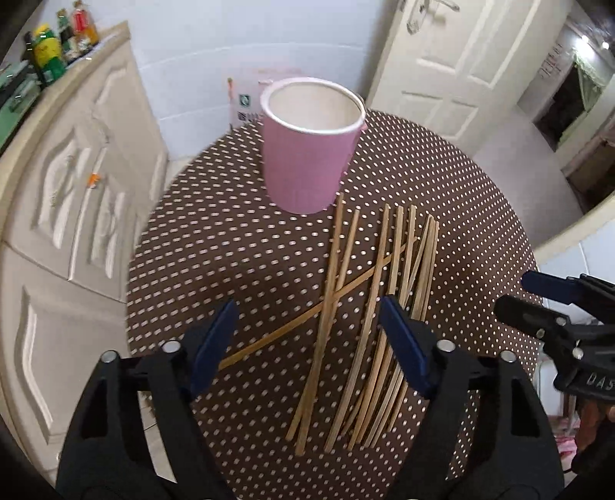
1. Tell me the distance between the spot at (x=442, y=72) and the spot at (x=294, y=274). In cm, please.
95.1 centimeters
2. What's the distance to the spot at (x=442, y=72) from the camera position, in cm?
63.3 centimeters
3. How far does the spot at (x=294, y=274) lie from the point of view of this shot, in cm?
19.6 centimeters
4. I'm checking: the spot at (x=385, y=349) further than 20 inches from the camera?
no
